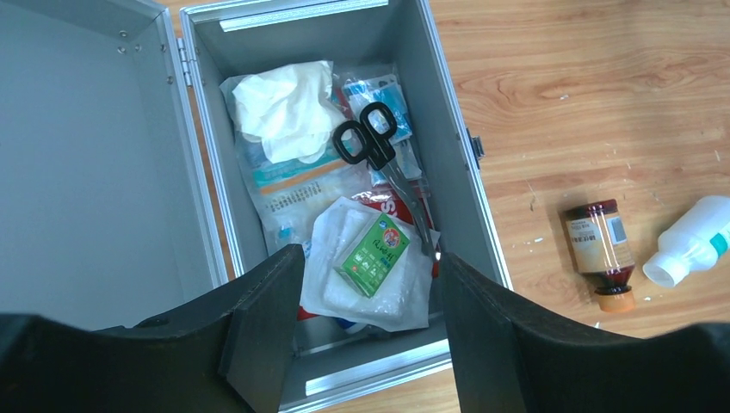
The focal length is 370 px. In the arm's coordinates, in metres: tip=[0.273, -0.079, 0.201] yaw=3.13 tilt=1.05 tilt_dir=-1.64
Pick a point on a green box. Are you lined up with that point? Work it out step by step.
Green box: at (376, 252)
Spot straight below the gripper: (354, 265)
Gap right in the image ≈ 0.016 m
Gap up in the image ≈ 0.009 m
Image right, in the arm's axes = (cos(yaw), sin(yaw)) = (cos(3.13), sin(3.13)) = (-1.000, 0.012)
Image up, in the arm's axes = (-sin(yaw), cos(yaw)) = (-0.012, -1.000)
Move = gap right × image right + gap up × image up = 0.016 × (-1.000, 0.012) + 0.009 × (-0.012, -1.000) = (-0.016, -0.009) m
Target = tip + move = (0.273, -0.079) + (-0.016, -0.009) = (0.257, -0.088) m
Distance to move = √((-0.016)² + (-0.009)²) = 0.018 m
Lined up (within 0.02 m)? 0.018 < 0.02, so yes
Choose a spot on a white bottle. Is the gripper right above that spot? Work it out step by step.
White bottle: at (693, 249)
Spot straight below the gripper: (354, 265)
Gap right in the image ≈ 0.305 m
Gap up in the image ≈ 0.021 m
Image right, in the arm's axes = (cos(yaw), sin(yaw)) = (cos(3.13), sin(3.13)) = (-1.000, 0.012)
Image up, in the arm's axes = (-sin(yaw), cos(yaw)) = (-0.012, -1.000)
Move = gap right × image right + gap up × image up = 0.305 × (-1.000, 0.012) + 0.021 × (-0.012, -1.000) = (-0.305, -0.017) m
Target = tip + move = (0.273, -0.079) + (-0.305, -0.017) = (-0.032, -0.096) m
Distance to move = √((-0.305)² + (-0.017)²) = 0.305 m
Lined up (within 0.02 m)? 0.305 ≥ 0.02, so no
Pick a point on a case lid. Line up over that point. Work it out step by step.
Case lid: at (86, 155)
Spot straight below the gripper: (354, 265)
Gap right in the image ≈ -0.155 m
Gap up in the image ≈ 0.054 m
Image right, in the arm's axes = (cos(yaw), sin(yaw)) = (cos(3.13), sin(3.13)) = (-1.000, 0.012)
Image up, in the arm's axes = (-sin(yaw), cos(yaw)) = (-0.012, -1.000)
Move = gap right × image right + gap up × image up = -0.155 × (-1.000, 0.012) + 0.054 × (-0.012, -1.000) = (0.154, -0.056) m
Target = tip + move = (0.273, -0.079) + (0.154, -0.056) = (0.427, -0.135) m
Distance to move = √(0.154² + (-0.056)²) = 0.164 m
Lined up already (within 0.02 m)? 0.164 ≥ 0.02, so no
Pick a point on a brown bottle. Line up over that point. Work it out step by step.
Brown bottle: at (600, 252)
Spot straight below the gripper: (354, 265)
Gap right in the image ≈ 0.216 m
Gap up in the image ≈ 0.017 m
Image right, in the arm's axes = (cos(yaw), sin(yaw)) = (cos(3.13), sin(3.13)) = (-1.000, 0.012)
Image up, in the arm's axes = (-sin(yaw), cos(yaw)) = (-0.012, -1.000)
Move = gap right × image right + gap up × image up = 0.216 × (-1.000, 0.012) + 0.017 × (-0.012, -1.000) = (-0.216, -0.014) m
Target = tip + move = (0.273, -0.079) + (-0.216, -0.014) = (0.057, -0.093) m
Distance to move = √((-0.216)² + (-0.014)²) = 0.216 m
Lined up already (within 0.02 m)? 0.216 ≥ 0.02, so no
